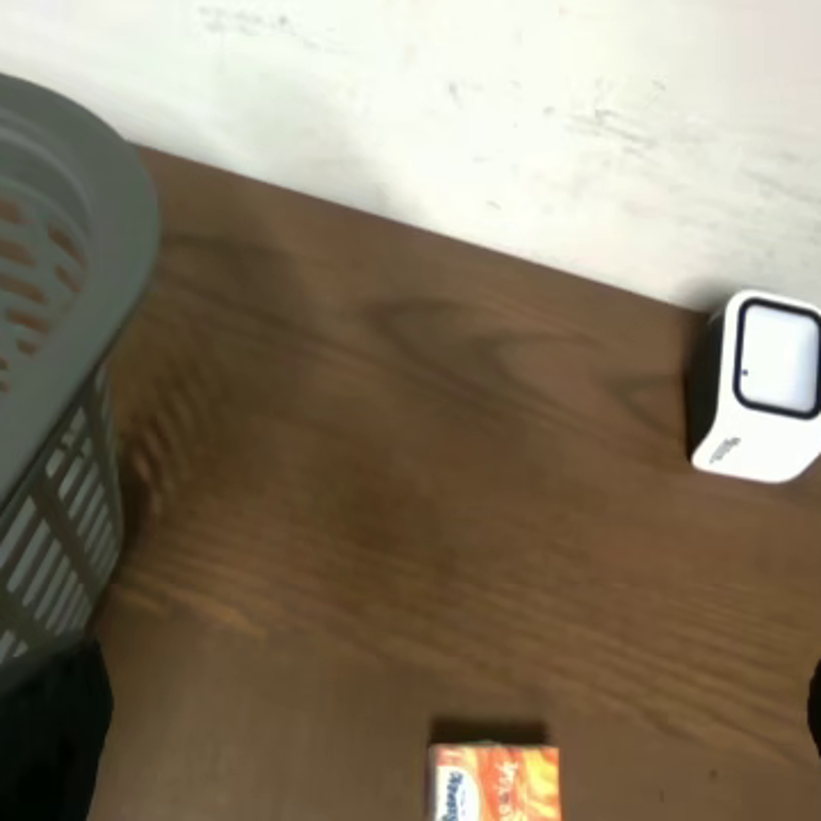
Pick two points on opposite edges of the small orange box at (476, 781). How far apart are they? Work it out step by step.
True size ≈ 7.2 cm
Opposite edges: (429, 781), (557, 781)
Size in pixels = 557 − 429 = 128 px
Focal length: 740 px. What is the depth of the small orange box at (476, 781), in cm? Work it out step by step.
Depth = focal length × true size / size in pixels = 740 × 7.2 / 128 = 41.6 cm
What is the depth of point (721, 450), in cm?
54.3
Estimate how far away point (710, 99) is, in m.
0.485
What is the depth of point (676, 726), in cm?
47.0
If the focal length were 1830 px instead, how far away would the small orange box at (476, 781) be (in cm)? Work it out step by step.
Depth = focal length × true size / size in pixels = 1830 × 7.2 / 128 = 102.9 cm
